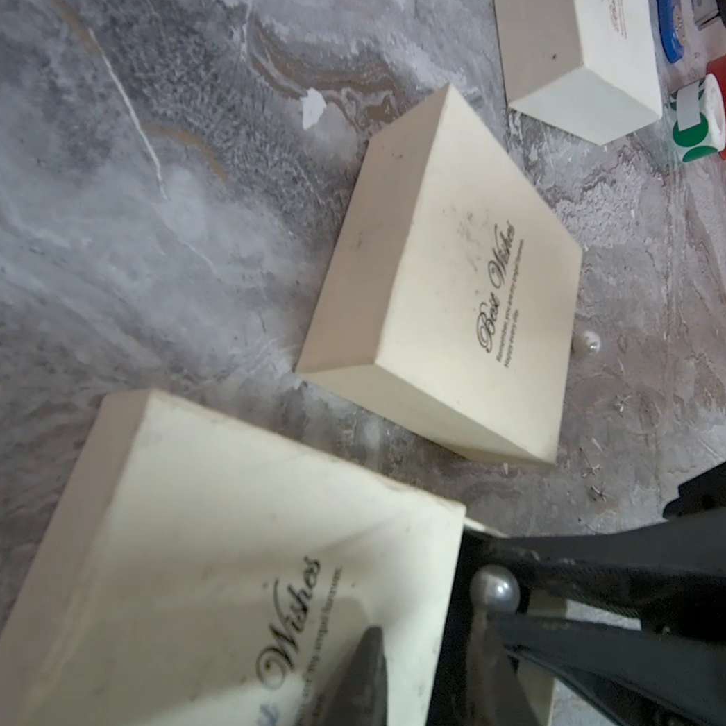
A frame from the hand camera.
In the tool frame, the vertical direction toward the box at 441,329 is up.
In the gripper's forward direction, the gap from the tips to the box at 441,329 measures 4.7 centimeters.
